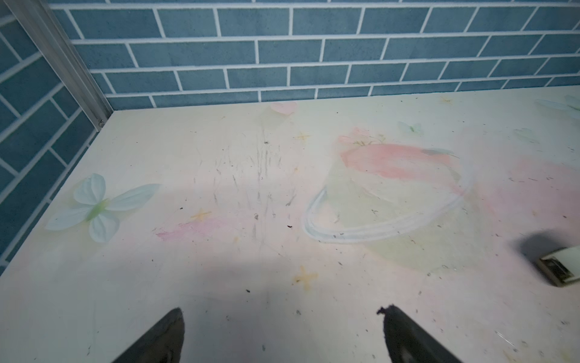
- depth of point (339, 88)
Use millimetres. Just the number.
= 445
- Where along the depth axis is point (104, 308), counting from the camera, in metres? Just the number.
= 0.183
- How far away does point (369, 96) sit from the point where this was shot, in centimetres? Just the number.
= 46.8
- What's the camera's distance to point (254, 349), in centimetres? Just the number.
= 16.5
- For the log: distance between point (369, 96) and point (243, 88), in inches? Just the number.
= 11.3
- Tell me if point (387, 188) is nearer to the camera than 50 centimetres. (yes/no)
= Yes
